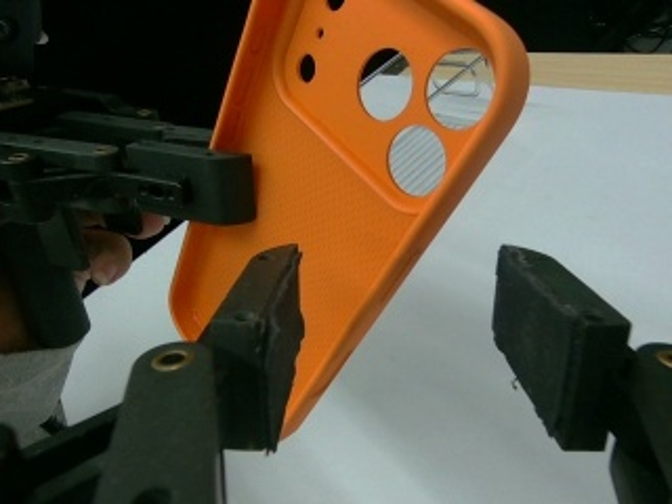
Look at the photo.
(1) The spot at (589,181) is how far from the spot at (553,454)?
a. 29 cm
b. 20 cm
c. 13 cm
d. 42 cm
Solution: b
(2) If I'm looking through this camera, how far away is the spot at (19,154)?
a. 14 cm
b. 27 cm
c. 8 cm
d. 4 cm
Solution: a
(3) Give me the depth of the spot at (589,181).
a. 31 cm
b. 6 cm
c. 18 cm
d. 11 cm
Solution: a
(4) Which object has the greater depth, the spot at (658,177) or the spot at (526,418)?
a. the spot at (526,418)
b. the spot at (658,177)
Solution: b
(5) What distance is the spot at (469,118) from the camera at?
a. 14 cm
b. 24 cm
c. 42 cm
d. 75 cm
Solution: c
